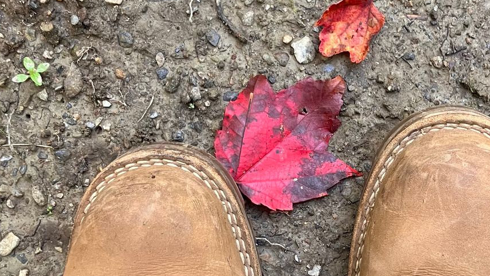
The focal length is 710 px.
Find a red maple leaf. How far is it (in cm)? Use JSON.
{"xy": [282, 140], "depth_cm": 37.0}
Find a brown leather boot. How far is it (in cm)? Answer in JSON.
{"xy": [454, 268], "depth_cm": 36.3}
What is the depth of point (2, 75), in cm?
38.0
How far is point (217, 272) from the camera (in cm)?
36.4
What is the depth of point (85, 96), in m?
0.382
